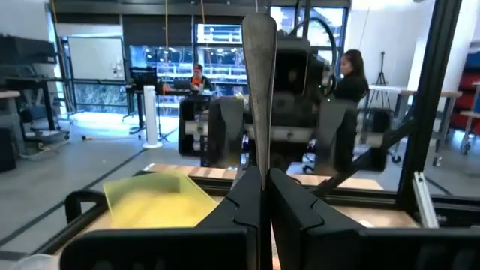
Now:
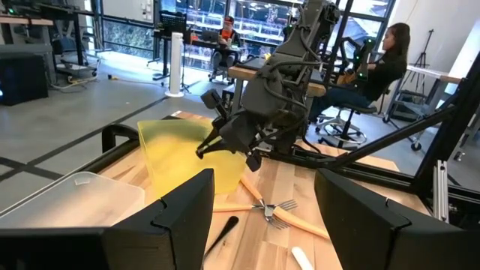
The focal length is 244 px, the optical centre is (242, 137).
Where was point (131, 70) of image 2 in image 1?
[106, 128]
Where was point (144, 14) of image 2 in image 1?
[115, 73]
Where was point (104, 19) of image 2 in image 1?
[75, 82]
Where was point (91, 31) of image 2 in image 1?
[62, 96]
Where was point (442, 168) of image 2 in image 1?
[420, 180]
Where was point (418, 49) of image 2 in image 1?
[376, 70]
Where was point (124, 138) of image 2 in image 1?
[91, 204]
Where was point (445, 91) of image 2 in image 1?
[408, 103]
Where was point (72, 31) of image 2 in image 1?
[41, 98]
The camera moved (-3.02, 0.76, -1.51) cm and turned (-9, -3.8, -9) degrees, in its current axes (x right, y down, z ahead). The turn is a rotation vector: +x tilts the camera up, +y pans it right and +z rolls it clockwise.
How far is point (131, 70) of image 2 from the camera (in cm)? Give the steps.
Same point in image 1: (106, 128)
Lens distortion: small
Corrected for the turn = (106, 128) rotated by (9, 3.8, 9) degrees = (129, 70)
Disparity in x = 129 - 131 = -2 px, too small to triangulate
Depth ≈ 428.6 cm
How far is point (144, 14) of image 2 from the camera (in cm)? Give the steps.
Same point in image 1: (115, 73)
Lens distortion: small
Corrected for the turn = (115, 73) rotated by (9, 3.8, 9) degrees = (143, 14)
Disparity in x = 143 - 144 = -1 px, too small to triangulate
Depth ≈ 453.3 cm
